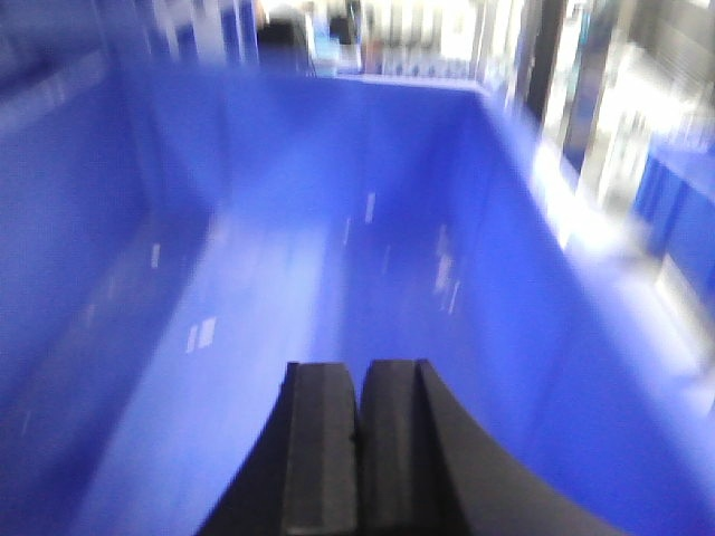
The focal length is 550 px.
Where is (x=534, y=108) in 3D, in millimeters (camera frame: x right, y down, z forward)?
(265, -214, 839)

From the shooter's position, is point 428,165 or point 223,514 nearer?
point 223,514

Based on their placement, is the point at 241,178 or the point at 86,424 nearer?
the point at 86,424

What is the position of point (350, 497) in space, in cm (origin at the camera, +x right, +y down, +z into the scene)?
(-0.1, 3.4, 7.6)

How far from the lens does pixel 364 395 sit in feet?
0.330

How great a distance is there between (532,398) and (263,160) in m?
0.354

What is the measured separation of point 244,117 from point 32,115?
0.190 meters

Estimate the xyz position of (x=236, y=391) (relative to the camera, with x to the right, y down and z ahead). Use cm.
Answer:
(-8.3, 9.6, 38.2)

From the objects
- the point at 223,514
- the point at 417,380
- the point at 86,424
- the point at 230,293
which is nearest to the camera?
the point at 223,514

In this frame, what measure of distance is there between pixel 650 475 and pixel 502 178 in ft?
0.773

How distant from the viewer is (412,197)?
22.28 inches

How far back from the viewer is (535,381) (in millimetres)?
295

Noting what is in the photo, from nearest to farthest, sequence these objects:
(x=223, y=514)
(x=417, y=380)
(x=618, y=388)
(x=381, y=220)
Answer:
(x=223, y=514) → (x=417, y=380) → (x=618, y=388) → (x=381, y=220)

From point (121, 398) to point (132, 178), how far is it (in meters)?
0.237

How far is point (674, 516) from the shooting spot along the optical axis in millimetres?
167

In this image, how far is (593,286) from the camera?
0.229 metres

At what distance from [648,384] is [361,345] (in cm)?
25.9

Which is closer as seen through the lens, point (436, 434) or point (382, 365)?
point (436, 434)

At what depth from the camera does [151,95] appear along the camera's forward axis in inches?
20.31

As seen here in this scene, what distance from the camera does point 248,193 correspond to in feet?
1.860

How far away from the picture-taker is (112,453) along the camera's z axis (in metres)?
0.337

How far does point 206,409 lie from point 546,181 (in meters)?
0.256

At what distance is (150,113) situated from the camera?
0.524m
